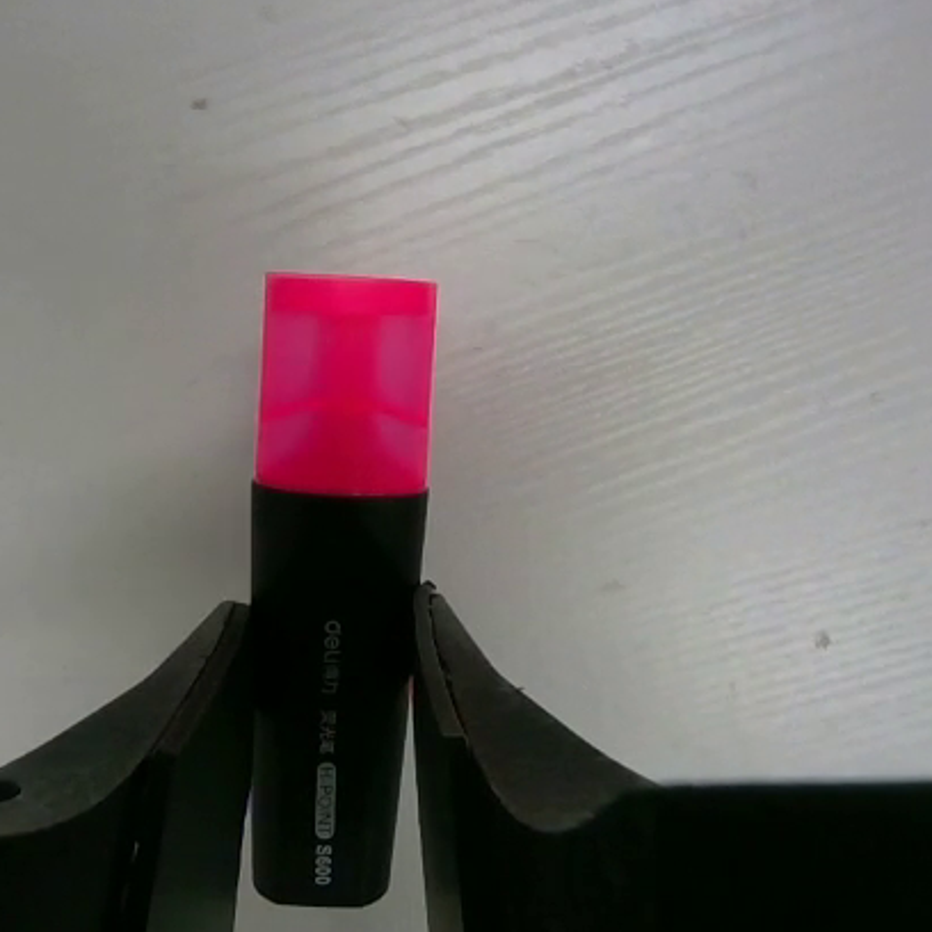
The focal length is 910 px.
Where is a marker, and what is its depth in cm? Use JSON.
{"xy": [341, 492], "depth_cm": 13.5}
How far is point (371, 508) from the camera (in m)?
0.136
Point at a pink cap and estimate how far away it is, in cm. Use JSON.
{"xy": [346, 339], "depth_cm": 13.1}
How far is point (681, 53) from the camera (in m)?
0.167
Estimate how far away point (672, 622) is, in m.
0.192
